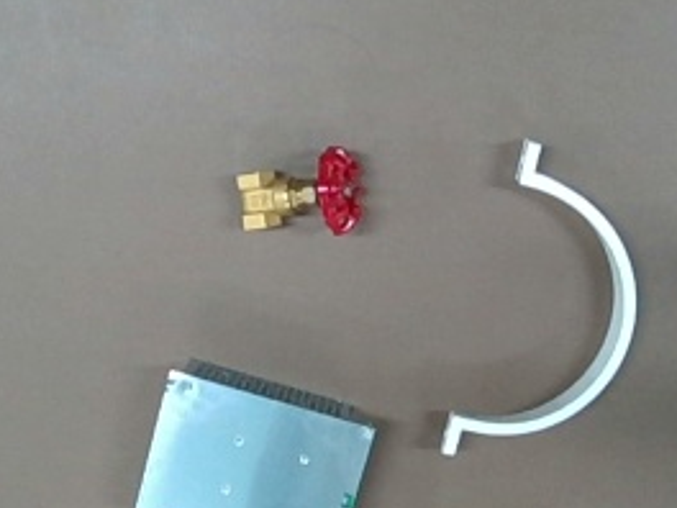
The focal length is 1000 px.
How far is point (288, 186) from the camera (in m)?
0.598
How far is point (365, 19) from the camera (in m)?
0.597
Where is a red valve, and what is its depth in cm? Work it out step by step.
Pixel: (339, 188)
Edges: (339, 147), (339, 234)
Size in the image = 234 - 147 = 87 px
True size: about 5.0 cm
Depth = focal length * true size / size in the image = 1000 * 5.0 / 87 = 57.5 cm
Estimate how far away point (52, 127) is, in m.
0.620
